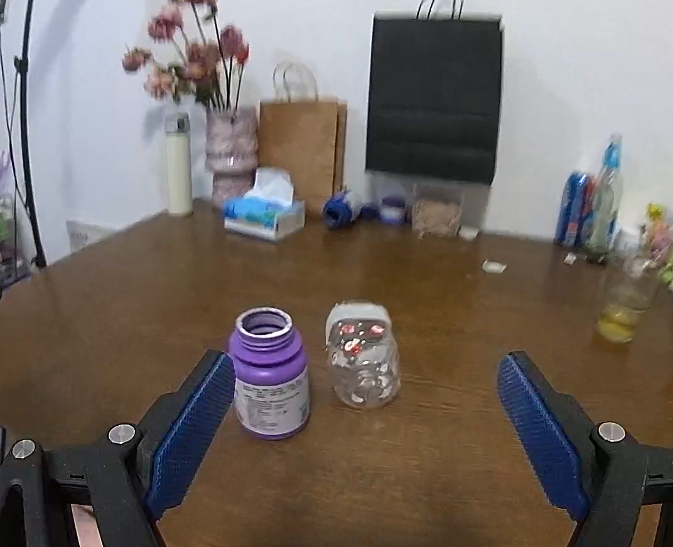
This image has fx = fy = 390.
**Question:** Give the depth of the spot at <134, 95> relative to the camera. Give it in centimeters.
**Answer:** 96.5 cm

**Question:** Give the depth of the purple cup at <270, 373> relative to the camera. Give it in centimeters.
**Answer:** 26.6 cm

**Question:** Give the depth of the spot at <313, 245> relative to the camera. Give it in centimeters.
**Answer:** 69.2 cm

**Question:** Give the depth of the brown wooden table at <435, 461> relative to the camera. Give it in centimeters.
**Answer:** 27.4 cm

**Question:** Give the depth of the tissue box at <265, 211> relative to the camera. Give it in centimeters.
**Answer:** 69.9 cm

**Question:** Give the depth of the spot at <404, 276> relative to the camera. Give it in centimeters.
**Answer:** 59.1 cm

